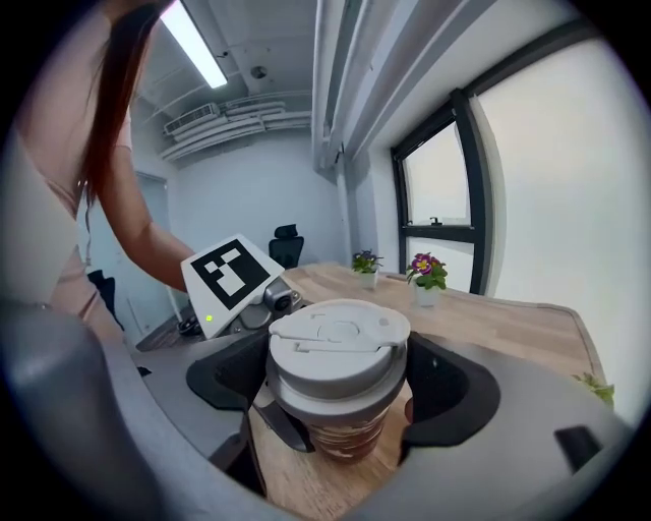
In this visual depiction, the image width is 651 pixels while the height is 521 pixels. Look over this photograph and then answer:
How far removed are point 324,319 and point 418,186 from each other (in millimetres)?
1563

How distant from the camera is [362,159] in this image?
5.274ft

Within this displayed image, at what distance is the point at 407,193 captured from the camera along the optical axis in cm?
140.7

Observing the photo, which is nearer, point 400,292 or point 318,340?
point 318,340

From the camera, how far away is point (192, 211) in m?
2.16

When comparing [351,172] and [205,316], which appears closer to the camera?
[205,316]

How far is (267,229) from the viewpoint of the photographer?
7.961ft

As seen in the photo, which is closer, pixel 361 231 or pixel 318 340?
pixel 318 340

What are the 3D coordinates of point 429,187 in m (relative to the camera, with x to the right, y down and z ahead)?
(0.824, -0.599, 1.090)

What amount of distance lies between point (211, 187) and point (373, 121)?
8.934 ft

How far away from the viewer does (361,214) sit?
1984 mm

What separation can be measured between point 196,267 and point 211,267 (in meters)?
0.01

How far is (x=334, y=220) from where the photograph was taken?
2.54 m

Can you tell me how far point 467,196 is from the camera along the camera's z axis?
0.76 meters

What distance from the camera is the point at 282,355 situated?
2.82 inches

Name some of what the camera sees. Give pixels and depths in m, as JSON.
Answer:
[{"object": "white lid", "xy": [339, 341], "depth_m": 0.078}]

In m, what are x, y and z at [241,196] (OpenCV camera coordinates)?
(-1.519, -1.055, 2.277)

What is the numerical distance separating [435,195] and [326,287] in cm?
113.5
